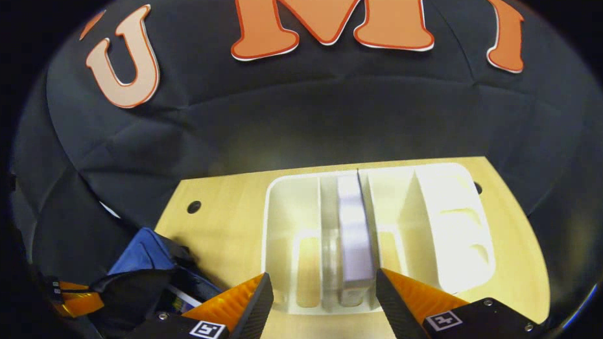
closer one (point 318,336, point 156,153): Point 318,336.
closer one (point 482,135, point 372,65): Point 372,65.
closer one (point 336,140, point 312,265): Point 312,265.
